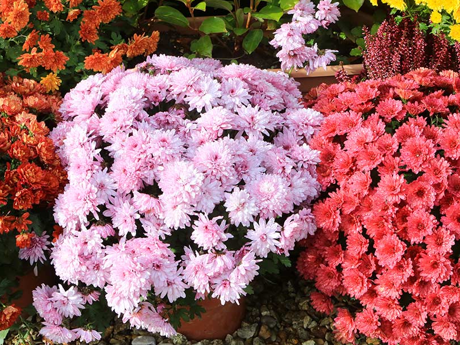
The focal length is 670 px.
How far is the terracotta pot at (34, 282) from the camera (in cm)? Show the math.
Endpoints: (12, 302), (51, 266)
Real size ≈ 20.3 cm
Size in pixels = √((51 - 12)² + (302 - 266)²) = 53 px
Depth = focal length · real size / size in pixels = 670 · 20.3 / 53 = 256.6 cm
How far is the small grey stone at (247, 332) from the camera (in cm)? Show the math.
Endpoints: (235, 332), (256, 332)
Real size ≈ 8.3 cm
Size in pixels = 256 - 235 = 21 px
Depth = focal length · real size / size in pixels = 670 · 8.3 / 21 = 264.8 cm
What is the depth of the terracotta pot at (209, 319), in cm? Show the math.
Endpoints: (181, 322), (241, 322)
Real size ≈ 23.0 cm
Size in pixels = 241 - 181 = 60 px
Depth = focal length · real size / size in pixels = 670 · 23.0 / 60 = 256.8 cm
